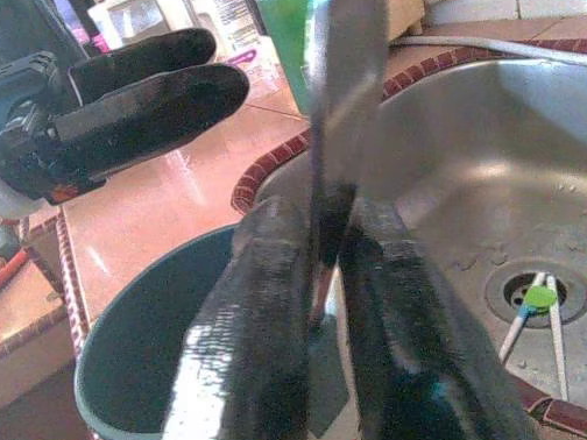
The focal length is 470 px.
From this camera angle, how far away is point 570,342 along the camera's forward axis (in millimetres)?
376

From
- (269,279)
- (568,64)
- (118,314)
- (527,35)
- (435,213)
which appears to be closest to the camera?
(269,279)

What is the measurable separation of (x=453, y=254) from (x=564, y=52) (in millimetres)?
221

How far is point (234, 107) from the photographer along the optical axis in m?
0.192

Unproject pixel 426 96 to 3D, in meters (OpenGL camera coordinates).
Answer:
(0.153, 0.142, -0.531)

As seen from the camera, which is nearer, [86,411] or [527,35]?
[86,411]

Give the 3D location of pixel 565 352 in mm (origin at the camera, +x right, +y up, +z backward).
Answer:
(212, -103, -371)

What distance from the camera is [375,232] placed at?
0.252 ft

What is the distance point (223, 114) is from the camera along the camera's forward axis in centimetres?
19.1

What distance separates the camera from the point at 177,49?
24.2 centimetres

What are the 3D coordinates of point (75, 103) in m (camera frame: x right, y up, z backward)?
(-0.105, 0.056, -0.221)

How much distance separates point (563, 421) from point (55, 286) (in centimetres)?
63.9

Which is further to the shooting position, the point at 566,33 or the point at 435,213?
the point at 435,213

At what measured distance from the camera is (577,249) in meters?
0.443

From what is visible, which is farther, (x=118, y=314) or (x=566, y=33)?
(x=566, y=33)

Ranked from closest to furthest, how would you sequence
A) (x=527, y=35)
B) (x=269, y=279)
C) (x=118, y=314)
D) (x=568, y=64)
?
(x=269, y=279) → (x=118, y=314) → (x=568, y=64) → (x=527, y=35)

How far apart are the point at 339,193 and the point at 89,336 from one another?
124 mm

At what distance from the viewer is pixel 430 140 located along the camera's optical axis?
0.551m

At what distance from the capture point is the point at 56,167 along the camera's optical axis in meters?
0.182

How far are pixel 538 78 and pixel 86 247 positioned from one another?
1.605ft

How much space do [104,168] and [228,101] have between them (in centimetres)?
5.7

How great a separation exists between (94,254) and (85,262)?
0.038ft

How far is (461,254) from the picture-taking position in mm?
498
